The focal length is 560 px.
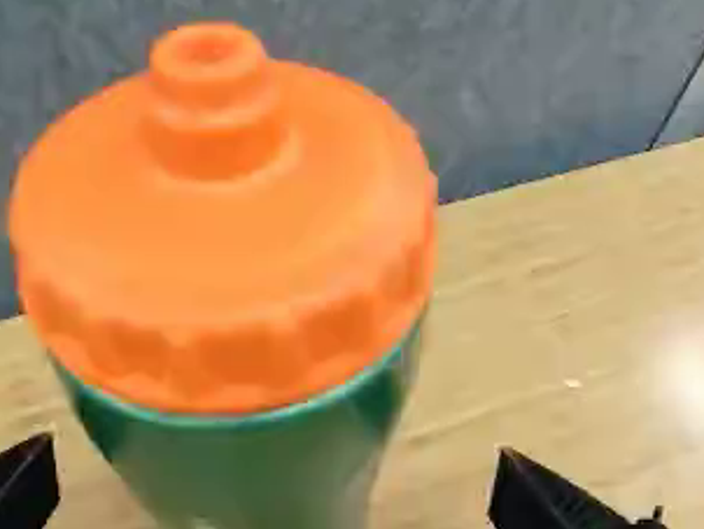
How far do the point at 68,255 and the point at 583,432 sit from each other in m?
0.28

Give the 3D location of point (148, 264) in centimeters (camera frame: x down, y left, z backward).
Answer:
(0.0, 2.7, -7.0)

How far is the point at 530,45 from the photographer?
1.192ft

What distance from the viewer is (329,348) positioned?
7.6 centimetres

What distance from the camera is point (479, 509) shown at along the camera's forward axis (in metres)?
0.25

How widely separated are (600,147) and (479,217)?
13.0cm

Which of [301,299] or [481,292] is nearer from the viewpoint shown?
[301,299]

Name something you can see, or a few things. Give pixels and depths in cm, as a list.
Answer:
- upright green bottle (287, 506): 10.5 cm

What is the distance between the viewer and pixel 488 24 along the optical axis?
341 millimetres

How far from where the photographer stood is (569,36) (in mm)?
370

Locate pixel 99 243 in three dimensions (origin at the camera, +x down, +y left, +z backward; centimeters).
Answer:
(-0.3, 3.4, -7.2)

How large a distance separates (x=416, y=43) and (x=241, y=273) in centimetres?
28.9

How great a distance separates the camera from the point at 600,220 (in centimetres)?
39.6

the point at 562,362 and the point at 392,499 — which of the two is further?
the point at 562,362

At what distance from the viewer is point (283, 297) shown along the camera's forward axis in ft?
0.23

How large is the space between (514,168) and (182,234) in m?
0.39

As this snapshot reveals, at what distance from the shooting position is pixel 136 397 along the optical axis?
7.5 cm

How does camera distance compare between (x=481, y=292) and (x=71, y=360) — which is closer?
(x=71, y=360)
